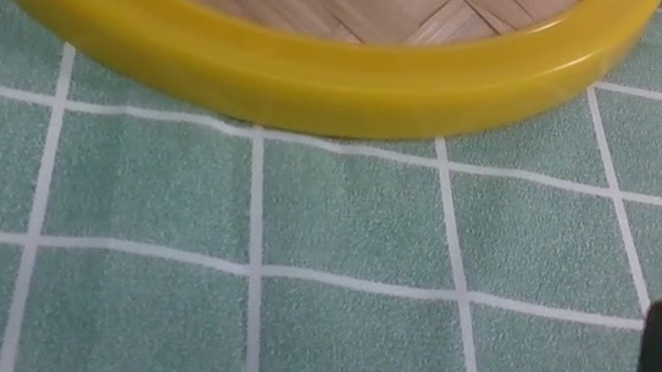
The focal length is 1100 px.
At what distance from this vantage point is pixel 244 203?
0.250 m

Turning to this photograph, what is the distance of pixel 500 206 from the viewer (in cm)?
27.5

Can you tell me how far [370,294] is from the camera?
24.5 centimetres

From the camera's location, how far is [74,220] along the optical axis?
0.761 feet

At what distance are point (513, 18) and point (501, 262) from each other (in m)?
0.061

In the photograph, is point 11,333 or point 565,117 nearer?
point 11,333

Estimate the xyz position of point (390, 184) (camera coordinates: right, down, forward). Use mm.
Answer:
(14, 0, 268)

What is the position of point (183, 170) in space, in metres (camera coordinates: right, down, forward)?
(-0.034, -0.004, 0.250)

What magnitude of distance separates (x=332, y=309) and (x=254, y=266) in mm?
19

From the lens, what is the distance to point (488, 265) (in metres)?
0.261

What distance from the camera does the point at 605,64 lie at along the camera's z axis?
0.290 metres

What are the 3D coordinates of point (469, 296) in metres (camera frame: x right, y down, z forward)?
(0.031, 0.025, 0.253)

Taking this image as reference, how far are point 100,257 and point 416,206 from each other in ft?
0.259

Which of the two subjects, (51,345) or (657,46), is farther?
(657,46)

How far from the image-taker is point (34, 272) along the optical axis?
221 mm

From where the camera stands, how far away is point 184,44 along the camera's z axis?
246mm

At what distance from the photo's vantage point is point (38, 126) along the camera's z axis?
0.245 metres

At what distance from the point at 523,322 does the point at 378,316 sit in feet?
0.116

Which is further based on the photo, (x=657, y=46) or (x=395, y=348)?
(x=657, y=46)

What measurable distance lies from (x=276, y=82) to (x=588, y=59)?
0.275 feet

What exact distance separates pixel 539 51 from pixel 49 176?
122 mm
